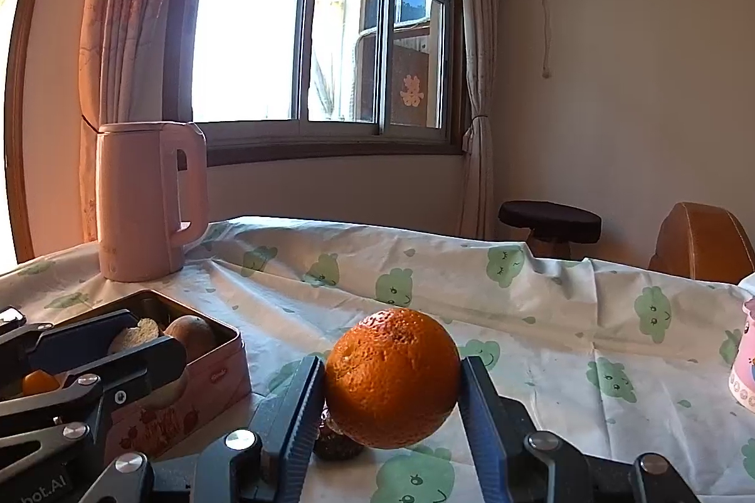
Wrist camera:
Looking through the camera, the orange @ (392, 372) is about 0.102 meters away.
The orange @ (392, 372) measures 0.039 meters across.
